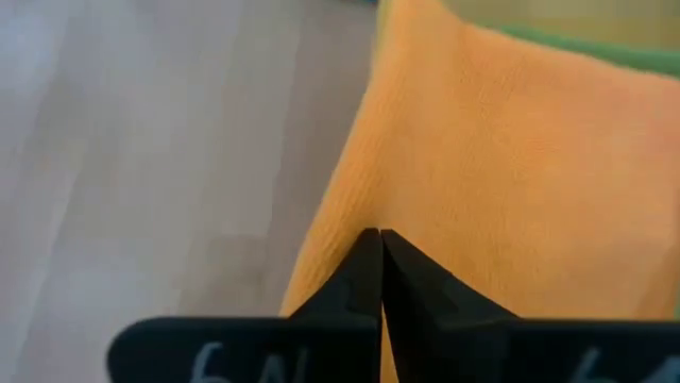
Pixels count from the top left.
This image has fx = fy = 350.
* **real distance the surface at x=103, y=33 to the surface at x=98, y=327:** 20.5 cm
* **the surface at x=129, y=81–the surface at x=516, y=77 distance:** 24.7 cm
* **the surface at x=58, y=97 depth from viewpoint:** 24.3 cm
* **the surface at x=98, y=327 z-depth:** 19.7 cm
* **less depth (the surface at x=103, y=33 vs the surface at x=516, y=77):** The surface at x=516, y=77
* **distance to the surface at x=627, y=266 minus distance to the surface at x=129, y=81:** -8.2 cm
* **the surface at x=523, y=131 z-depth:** 17.4 cm
